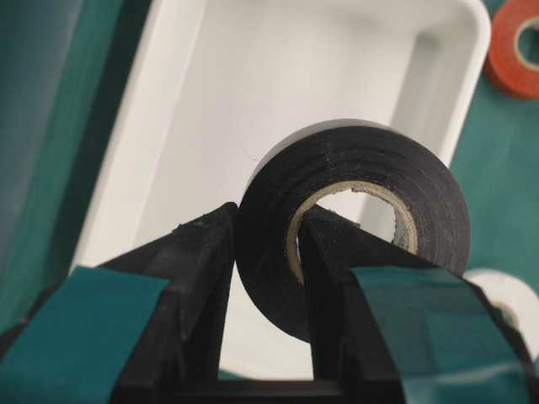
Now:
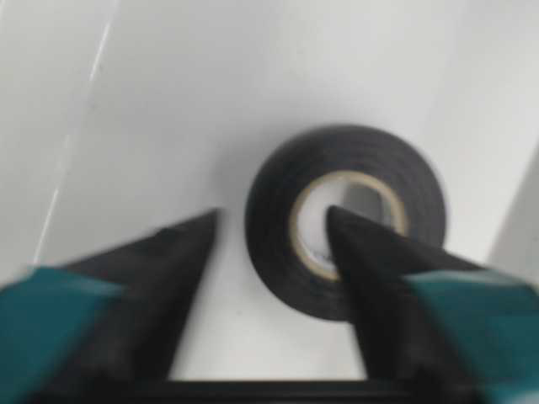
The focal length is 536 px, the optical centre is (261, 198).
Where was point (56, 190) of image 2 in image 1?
[153, 171]
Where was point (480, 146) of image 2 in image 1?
hidden
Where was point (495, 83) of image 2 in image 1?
[358, 113]
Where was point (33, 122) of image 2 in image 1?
[146, 137]
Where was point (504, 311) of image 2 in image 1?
on the gripper
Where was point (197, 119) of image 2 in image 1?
[219, 135]
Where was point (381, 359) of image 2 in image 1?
on the gripper
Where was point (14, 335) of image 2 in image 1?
on the gripper
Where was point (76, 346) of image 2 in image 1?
on the gripper
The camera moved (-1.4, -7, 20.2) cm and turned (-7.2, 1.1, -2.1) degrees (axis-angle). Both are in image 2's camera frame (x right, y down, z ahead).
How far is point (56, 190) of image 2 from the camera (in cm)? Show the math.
Match in image 1: (153, 171)
Lens distortion: small
Corrected for the turn = (153, 171) rotated by (7.2, -1.1, 2.1) degrees = (143, 98)
Shift in y = 98 - 190 = -92 px
Pixels from centre = 98 - 198 = -100 px
Depth = (focal length × move down - pixels from centre × move ahead) / shift = (536 × (-7) - (-100) × 20.2) / (-92) = (-3752 - (-2020)) / (-92) = -1732 / (-92) = 18.8 cm
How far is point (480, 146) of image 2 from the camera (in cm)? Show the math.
Match in image 1: hidden, so can't triangulate
Depth by eye ≈ 19.0 cm
